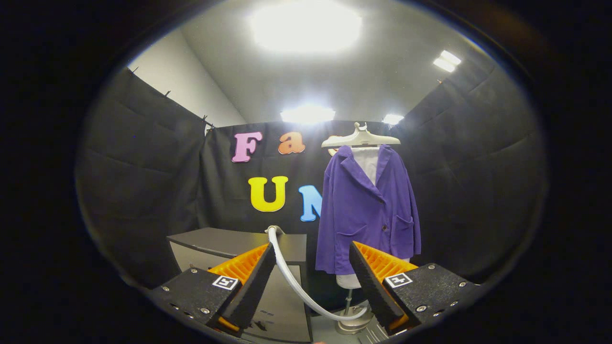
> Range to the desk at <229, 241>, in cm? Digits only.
49.1
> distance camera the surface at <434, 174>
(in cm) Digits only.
87.2
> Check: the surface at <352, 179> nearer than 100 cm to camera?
Yes.
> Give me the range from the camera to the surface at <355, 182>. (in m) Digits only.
0.611
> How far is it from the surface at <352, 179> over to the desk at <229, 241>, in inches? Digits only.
22.0
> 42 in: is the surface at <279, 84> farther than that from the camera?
Yes.
